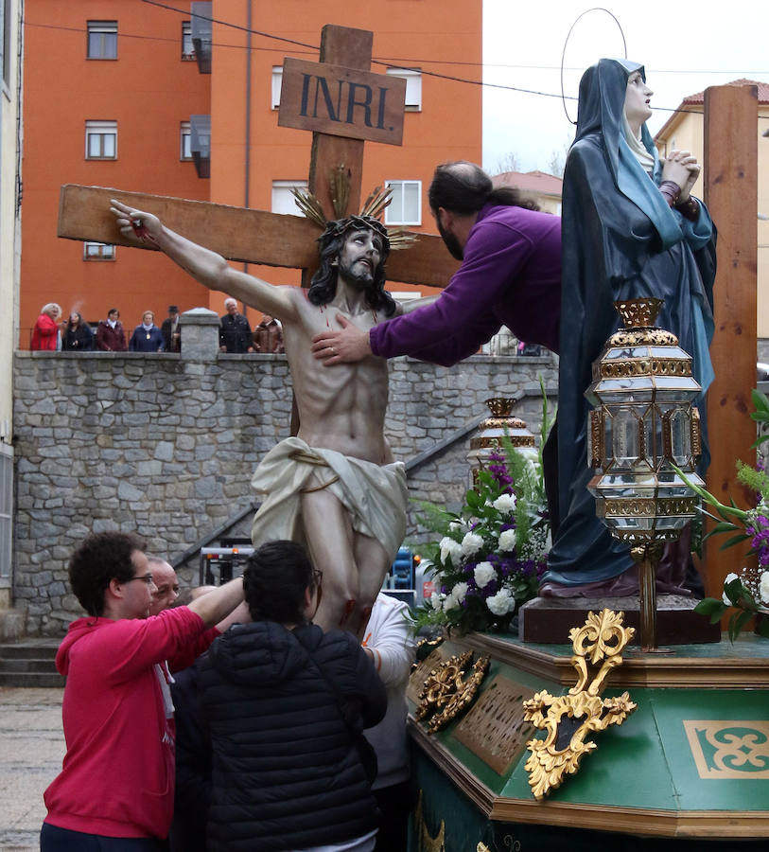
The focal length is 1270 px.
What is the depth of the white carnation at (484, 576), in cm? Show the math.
Edges: (477, 563), (488, 584)
True size ≈ 7.0 cm
Size in pixels = √((488 − 477)² + (584 − 563)²) = 24 px
Depth = focal length × true size ÷ size in pixels = 1270 × 7.0 ÷ 24 = 370.4 cm
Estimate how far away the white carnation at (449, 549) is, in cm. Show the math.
Edges: (451, 538), (452, 565)
True size ≈ 8.7 cm
Size in pixels = √((452 − 451)² + (565 − 538)²) = 27 px
Depth = focal length × true size ÷ size in pixels = 1270 × 8.7 ÷ 27 = 409.2 cm
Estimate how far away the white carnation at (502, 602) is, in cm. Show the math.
Edges: (489, 610), (513, 595)
True size ≈ 8.6 cm
Size in pixels = √((513 − 489)² + (610 − 595)²) = 28 px
Depth = focal length × true size ÷ size in pixels = 1270 × 8.6 ÷ 28 = 390.1 cm
